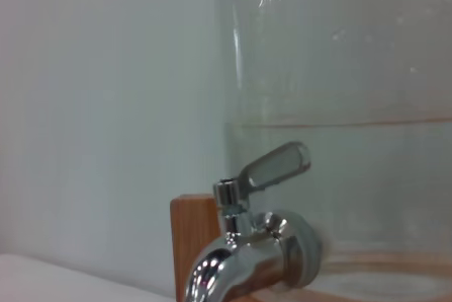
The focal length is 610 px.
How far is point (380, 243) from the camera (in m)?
0.24
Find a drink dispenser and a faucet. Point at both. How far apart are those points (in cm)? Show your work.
Drink dispenser: pixel (388, 19), depth ≈ 23.7 cm
Faucet: pixel (271, 249), depth ≈ 24.2 cm
Offset in the image plane ≈ 10.0 cm
Depth offset = 24.2 - 23.7 = 0.5 cm
Straight-line distance = sqrt(offset in the image plane^2 + depth offset^2) = sqrt(10.0^2 + 0.5^2) = 10.0 cm
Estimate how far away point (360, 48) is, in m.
0.24
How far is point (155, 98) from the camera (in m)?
0.59
